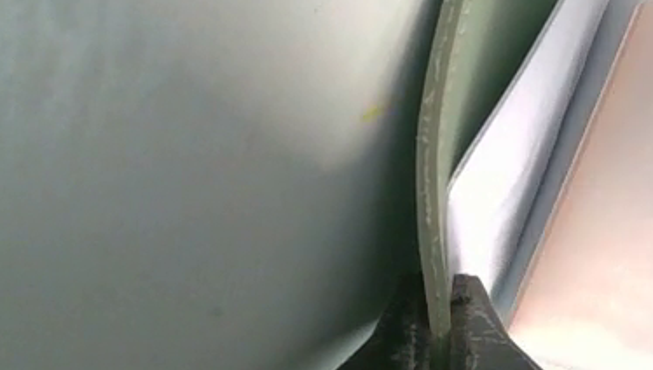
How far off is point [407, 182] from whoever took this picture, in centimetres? That's 13.1 centimetres.
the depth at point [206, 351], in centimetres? Close to 10.0 centimetres.
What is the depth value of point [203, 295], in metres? Estimated at 0.095 metres.
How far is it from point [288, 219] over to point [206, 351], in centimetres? About 2.0 centimetres apart.
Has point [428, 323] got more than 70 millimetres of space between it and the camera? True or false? True.
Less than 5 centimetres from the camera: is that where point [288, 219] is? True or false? False.
